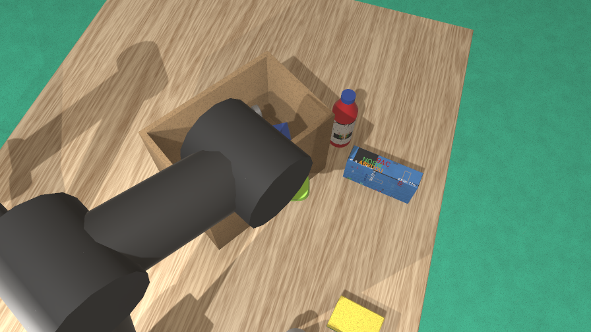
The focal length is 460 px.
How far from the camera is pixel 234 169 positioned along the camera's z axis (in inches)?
16.81

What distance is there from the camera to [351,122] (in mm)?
977

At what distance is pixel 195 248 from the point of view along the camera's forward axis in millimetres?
950

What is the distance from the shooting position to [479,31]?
2.20 metres

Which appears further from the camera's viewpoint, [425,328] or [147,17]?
[425,328]

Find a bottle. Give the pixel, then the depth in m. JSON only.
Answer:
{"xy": [343, 118], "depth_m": 0.963}

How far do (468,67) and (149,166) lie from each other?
161.5cm

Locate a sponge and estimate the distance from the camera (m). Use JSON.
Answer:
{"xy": [353, 317], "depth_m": 0.856}

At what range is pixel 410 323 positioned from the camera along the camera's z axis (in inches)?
35.14

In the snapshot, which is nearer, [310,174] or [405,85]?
[310,174]

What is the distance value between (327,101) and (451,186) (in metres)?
0.91

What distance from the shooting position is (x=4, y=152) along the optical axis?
1.04 meters

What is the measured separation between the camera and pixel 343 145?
1064mm

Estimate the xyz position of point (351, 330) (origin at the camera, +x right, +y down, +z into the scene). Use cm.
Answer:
(10.5, 30.6, 84.6)

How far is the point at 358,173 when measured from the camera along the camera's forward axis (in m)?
0.99

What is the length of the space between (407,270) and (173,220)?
663 mm

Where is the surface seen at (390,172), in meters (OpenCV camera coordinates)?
(0.198, 0.013, 0.948)

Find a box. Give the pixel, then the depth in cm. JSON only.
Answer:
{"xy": [382, 174], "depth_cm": 95.0}

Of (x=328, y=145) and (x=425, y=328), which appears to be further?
(x=425, y=328)

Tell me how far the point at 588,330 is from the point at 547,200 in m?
0.49
